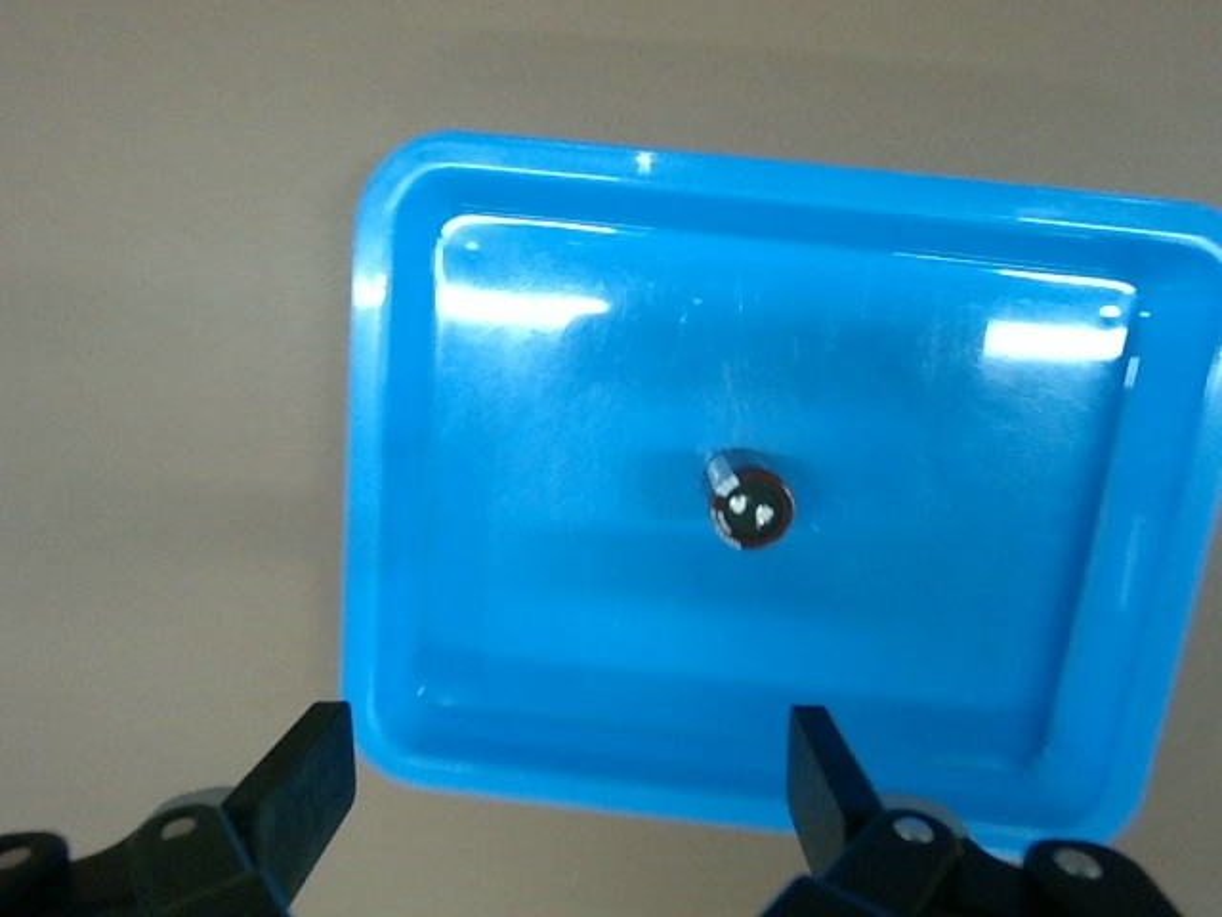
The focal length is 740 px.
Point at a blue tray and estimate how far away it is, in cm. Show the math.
Location: (969, 367)
Endpoints: (741, 823), (806, 167)
Size in the image = sqrt((806 - 741)^2 + (823 - 167)^2) = 659 px
True size: about 26.8 cm
Distance from the camera = focal length * true size / size in the image = 740 * 26.8 / 659 = 30.1 cm
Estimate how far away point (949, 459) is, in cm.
31.3
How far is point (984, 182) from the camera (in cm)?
27.0
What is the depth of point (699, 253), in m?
0.302
